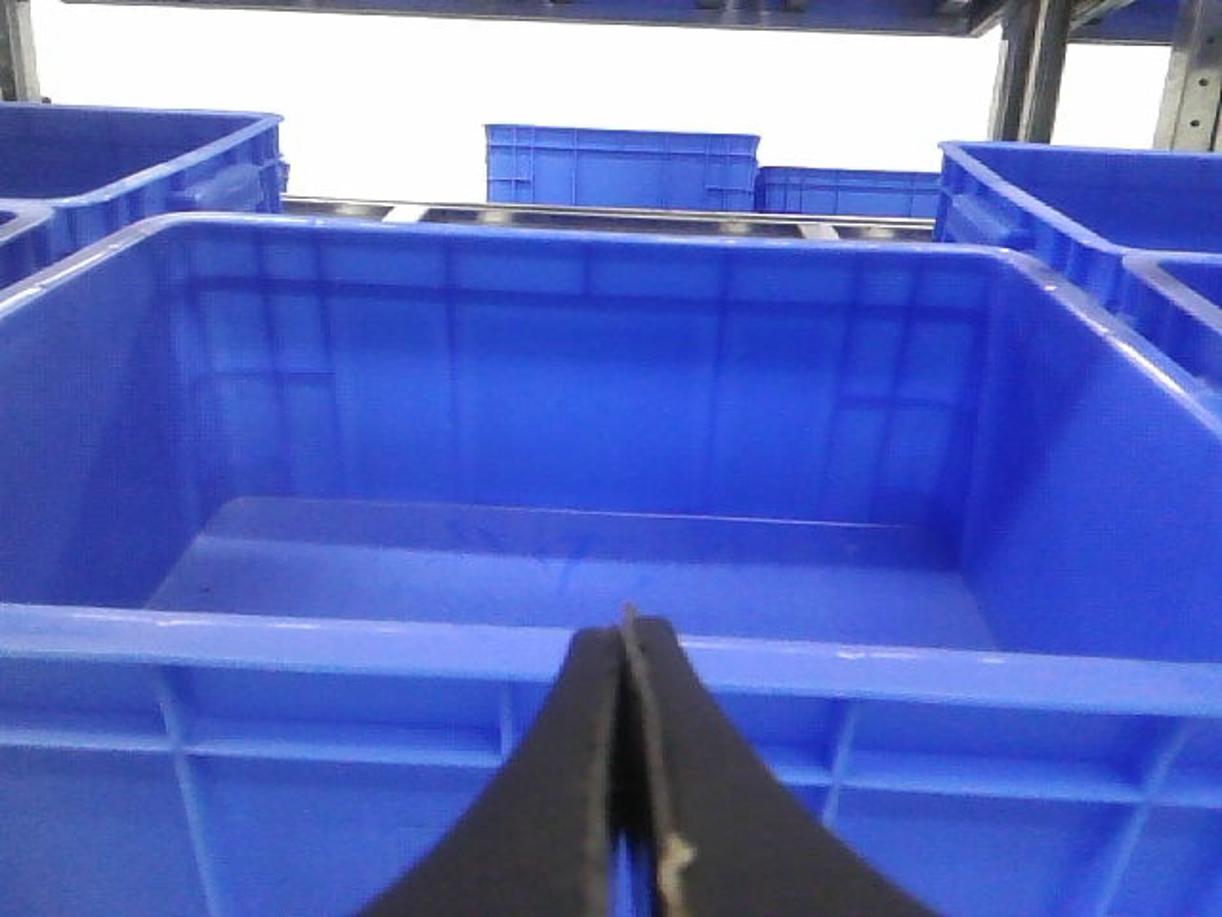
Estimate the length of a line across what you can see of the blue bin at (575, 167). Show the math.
Real span: about 42.3 cm
Edge pixels: (488, 162), (755, 174)
Apparent span = sqrt((755 - 488)^2 + (174 - 162)^2) = 267 px
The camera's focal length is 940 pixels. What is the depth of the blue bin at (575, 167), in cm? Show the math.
Depth = focal length * real span / apparent span = 940 * 42.3 / 267 = 148.9 cm
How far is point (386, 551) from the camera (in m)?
0.491
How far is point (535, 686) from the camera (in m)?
0.188
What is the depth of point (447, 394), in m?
0.498
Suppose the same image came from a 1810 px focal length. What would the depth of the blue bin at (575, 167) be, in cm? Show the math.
Depth = focal length * real span / apparent span = 1810 * 42.3 / 267 = 286.8 cm
